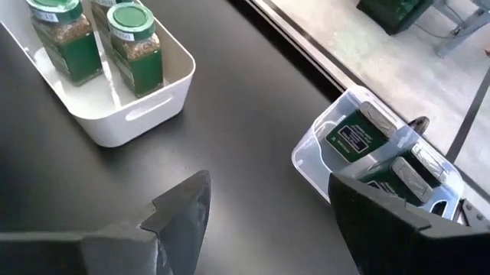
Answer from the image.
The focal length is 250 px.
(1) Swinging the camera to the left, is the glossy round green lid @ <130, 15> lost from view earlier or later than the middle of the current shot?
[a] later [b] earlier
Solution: a
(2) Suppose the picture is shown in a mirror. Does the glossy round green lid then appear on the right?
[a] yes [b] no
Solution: a
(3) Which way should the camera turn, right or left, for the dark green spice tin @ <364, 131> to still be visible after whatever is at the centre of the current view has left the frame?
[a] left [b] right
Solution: b
